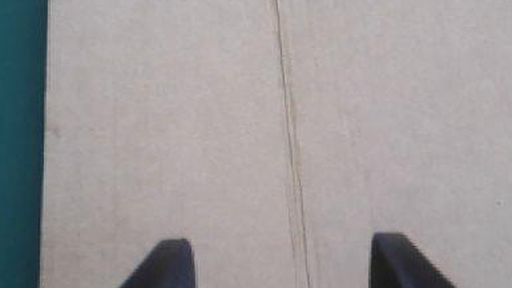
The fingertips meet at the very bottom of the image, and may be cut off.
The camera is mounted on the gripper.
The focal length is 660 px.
From the fingertips, the distance to the box @ <428, 64> comes to 20.0 cm.
